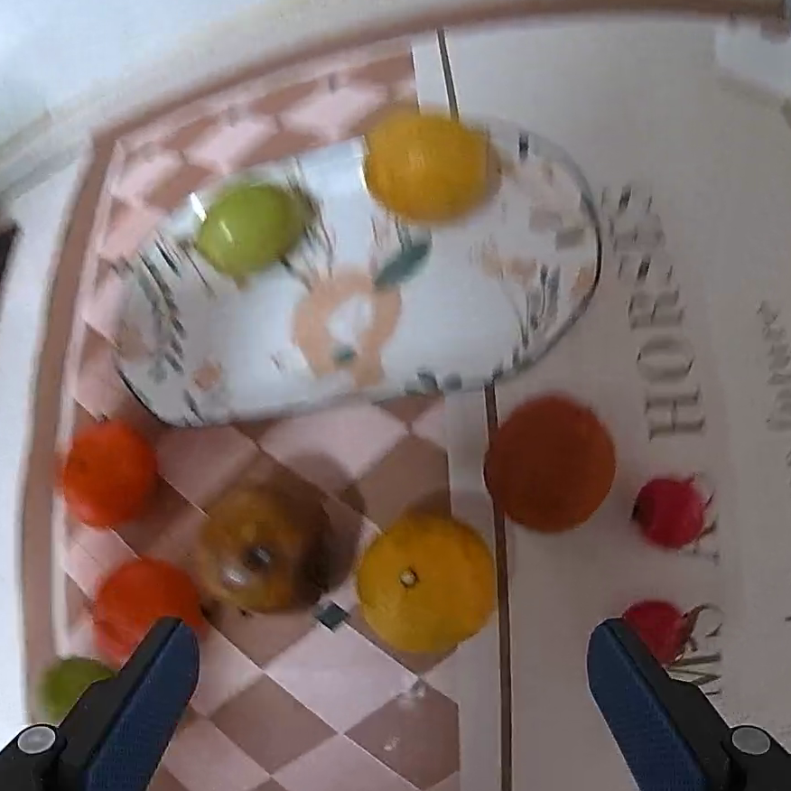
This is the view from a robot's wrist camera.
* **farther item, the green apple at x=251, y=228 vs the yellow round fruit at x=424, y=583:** green apple
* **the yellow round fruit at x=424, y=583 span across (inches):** 2.3
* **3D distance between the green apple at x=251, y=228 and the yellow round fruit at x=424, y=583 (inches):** 7.8
